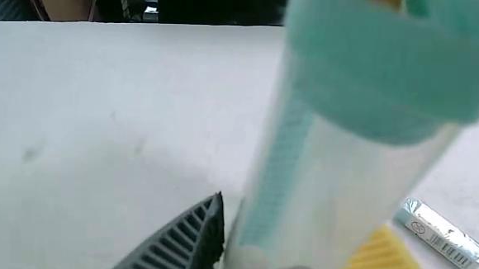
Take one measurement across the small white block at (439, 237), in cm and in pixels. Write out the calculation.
Physical size ≈ 2.2 cm
Endpoints: (432, 248), (450, 223)
Size in pixels = √((450 − 432)² + (248 − 223)²) = 31 px
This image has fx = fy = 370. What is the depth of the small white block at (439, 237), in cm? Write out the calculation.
Distance from the camera = focal length × physical size ÷ size in pixels = 370 × 2.2 ÷ 31 = 26.3 cm
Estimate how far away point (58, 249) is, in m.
0.240
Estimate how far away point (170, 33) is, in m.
0.437
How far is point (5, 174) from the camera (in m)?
0.278
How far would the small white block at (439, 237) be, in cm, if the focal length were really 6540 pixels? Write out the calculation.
Distance from the camera = focal length × physical size ÷ size in pixels = 6540 × 2.2 ÷ 31 = 464.1 cm
